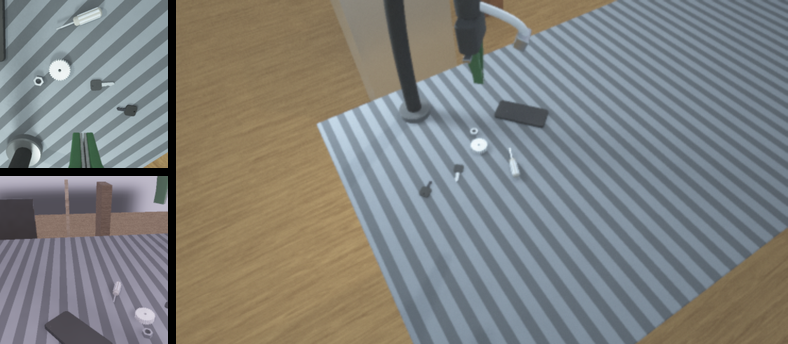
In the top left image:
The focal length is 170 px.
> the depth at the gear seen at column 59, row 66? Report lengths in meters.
0.345 m.
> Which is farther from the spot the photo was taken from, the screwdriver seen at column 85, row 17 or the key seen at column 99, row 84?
The key.
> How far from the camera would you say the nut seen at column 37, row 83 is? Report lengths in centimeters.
36.2 cm.
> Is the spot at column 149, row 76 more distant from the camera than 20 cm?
Yes.
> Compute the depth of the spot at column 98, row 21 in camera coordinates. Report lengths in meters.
0.331 m.
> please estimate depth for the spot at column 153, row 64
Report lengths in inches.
14.5 in.
